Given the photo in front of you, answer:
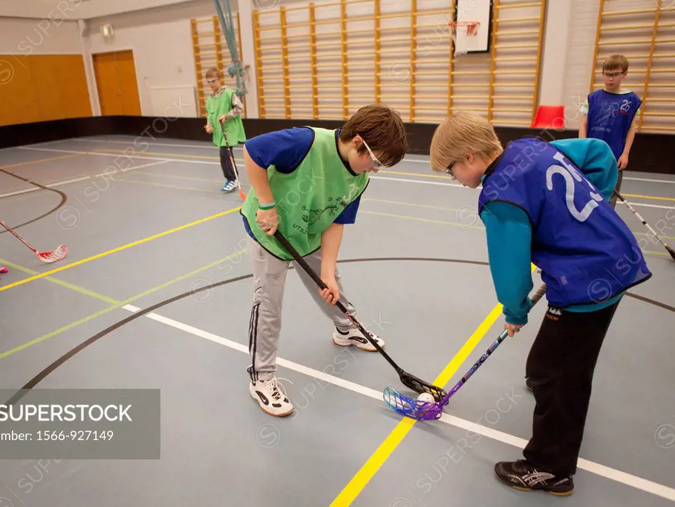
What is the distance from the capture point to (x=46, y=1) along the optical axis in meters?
13.7

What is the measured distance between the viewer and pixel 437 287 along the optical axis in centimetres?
386

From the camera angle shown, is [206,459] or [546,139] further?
[546,139]

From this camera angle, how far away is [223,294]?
385cm

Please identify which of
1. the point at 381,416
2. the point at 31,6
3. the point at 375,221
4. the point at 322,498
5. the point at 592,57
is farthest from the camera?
the point at 31,6

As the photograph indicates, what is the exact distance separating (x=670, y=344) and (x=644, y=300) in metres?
0.61

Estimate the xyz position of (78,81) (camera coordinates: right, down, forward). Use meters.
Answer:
(-8.23, -5.46, 14.99)

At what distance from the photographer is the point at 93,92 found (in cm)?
1540

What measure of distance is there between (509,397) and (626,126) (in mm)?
2927

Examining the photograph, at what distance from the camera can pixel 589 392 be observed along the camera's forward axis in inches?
72.9

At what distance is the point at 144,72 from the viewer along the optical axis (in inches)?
552

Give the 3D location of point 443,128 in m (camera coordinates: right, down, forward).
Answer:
(0.37, -0.44, 1.69)

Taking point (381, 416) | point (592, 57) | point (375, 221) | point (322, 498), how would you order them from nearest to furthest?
point (322, 498) → point (381, 416) → point (375, 221) → point (592, 57)

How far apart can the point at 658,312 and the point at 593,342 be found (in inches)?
80.2

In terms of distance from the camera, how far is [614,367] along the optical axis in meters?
2.78

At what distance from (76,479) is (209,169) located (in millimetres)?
7603

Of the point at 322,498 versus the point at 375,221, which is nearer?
the point at 322,498

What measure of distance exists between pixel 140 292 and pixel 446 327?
8.13 feet

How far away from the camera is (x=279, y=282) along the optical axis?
2395 mm

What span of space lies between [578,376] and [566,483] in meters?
0.51

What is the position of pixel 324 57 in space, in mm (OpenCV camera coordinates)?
(-311, -4469, 10957)

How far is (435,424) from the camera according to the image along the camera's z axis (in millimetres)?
2397

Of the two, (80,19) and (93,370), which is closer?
(93,370)
